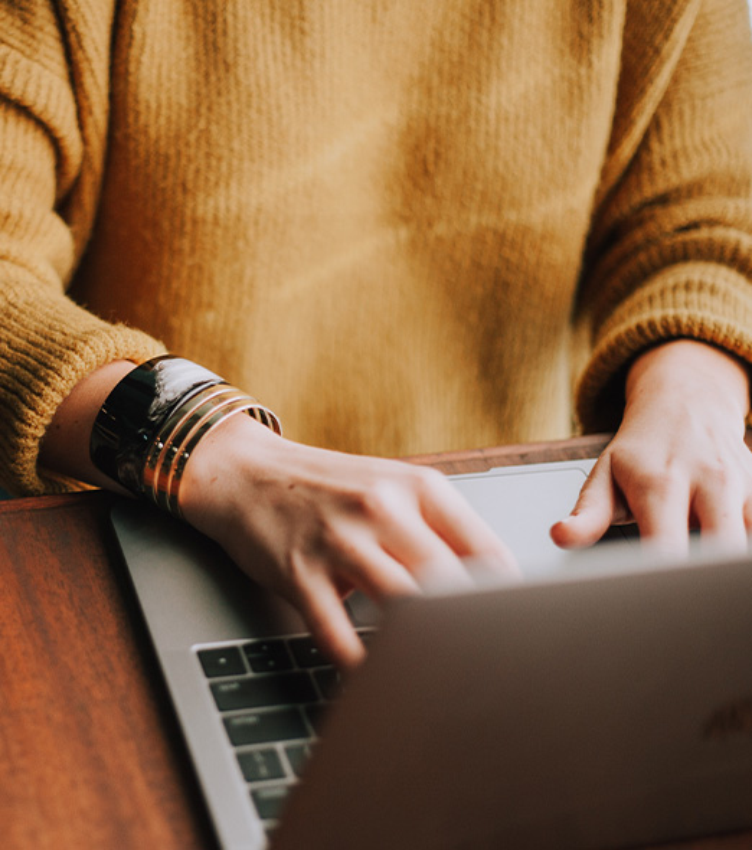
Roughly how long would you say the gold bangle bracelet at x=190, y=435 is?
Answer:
About 0.064 metres
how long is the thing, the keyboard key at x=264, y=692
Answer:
About 0.037 metres
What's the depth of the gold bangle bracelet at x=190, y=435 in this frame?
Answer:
About 0.583 metres
